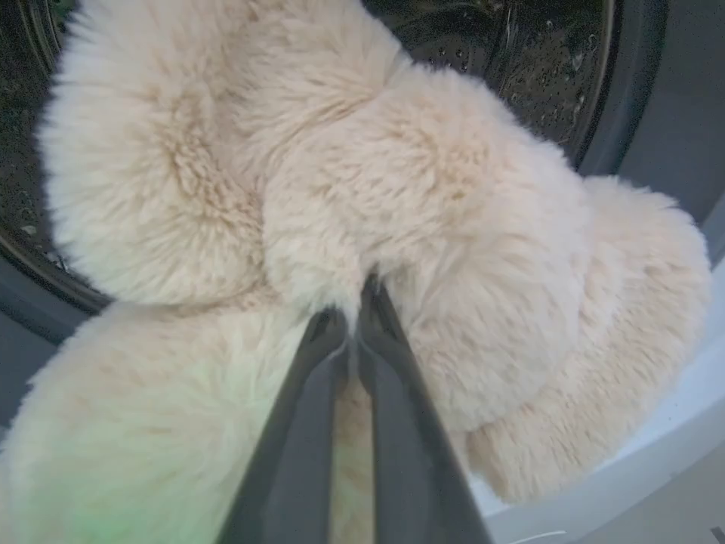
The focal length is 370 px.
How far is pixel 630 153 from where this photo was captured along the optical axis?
0.564 feet

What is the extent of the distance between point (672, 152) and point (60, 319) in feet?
0.955

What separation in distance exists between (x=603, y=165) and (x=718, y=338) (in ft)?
0.374

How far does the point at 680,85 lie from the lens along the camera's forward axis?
0.471 feet

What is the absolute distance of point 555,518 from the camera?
1.017ft

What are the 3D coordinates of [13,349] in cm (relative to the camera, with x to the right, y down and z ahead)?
(-14.4, 3.2, 14.9)

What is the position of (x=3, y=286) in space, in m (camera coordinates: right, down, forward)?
(-0.157, 0.007, 0.156)

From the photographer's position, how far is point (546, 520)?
30.8 cm

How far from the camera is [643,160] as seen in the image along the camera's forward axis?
0.166 meters

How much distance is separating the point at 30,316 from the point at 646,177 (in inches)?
11.26

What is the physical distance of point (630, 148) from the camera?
173mm

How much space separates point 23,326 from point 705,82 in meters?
0.294

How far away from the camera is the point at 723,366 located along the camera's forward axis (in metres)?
0.197

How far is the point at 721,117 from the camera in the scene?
5.08 inches

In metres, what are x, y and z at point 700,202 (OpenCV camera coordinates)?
(0.131, -0.027, 0.140)

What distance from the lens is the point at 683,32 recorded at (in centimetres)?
13.6

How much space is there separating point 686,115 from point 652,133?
0.056ft

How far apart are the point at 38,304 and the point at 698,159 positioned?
0.959 ft
